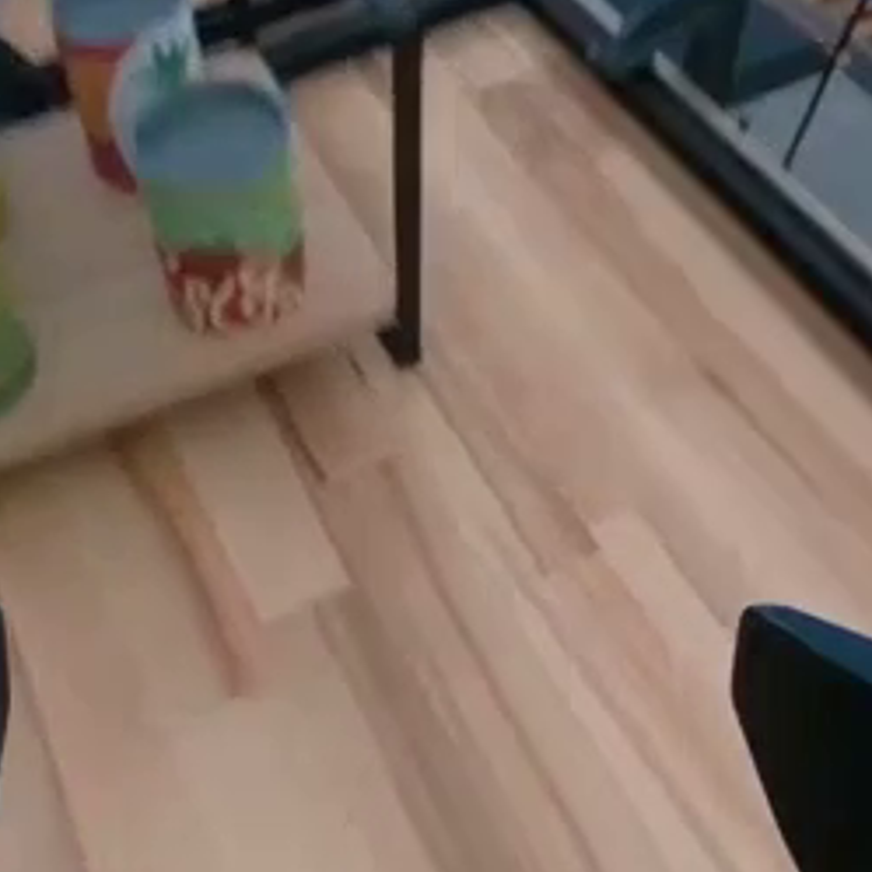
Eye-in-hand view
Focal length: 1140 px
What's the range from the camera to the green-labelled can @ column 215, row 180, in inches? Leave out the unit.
16.6

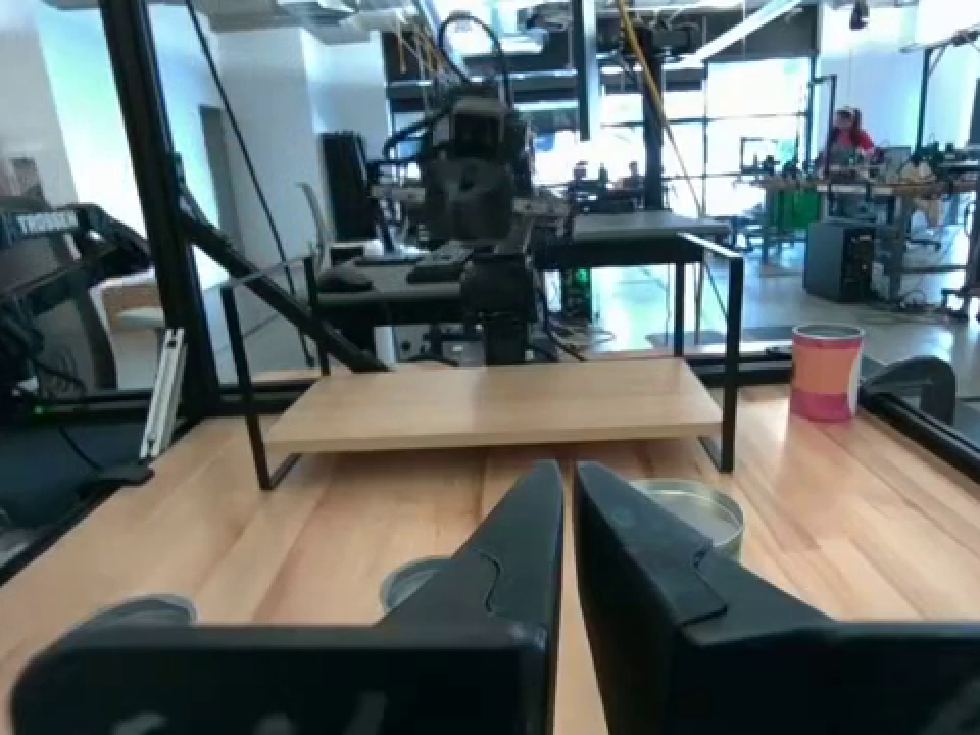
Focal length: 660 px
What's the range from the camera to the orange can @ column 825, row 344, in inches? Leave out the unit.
25.7

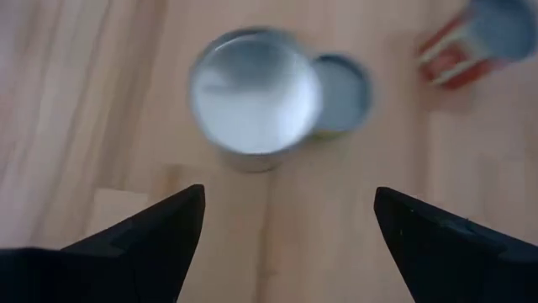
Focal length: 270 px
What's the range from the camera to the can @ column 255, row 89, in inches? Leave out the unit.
5.4

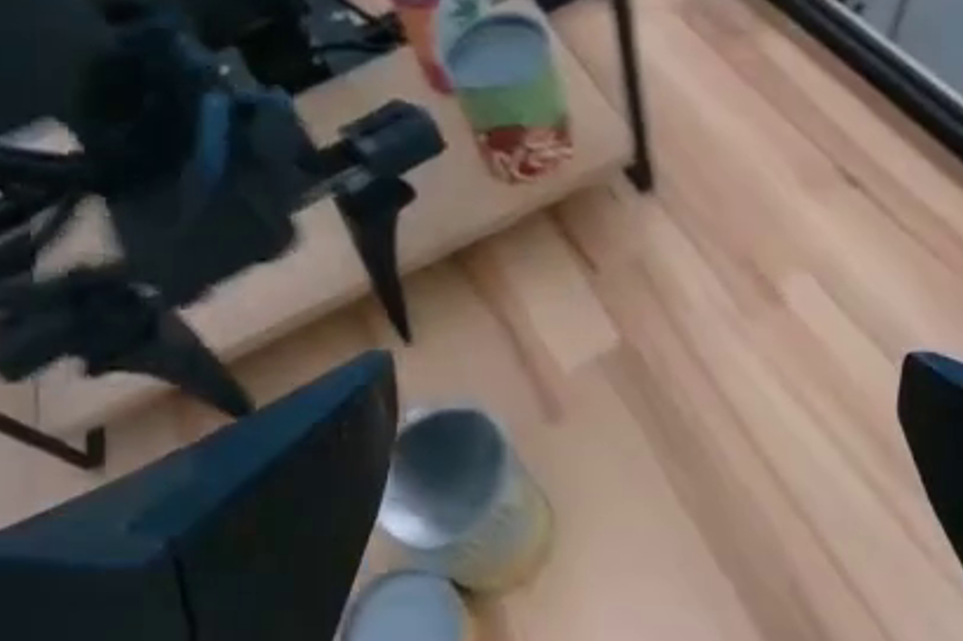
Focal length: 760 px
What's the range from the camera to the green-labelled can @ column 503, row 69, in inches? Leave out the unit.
17.0

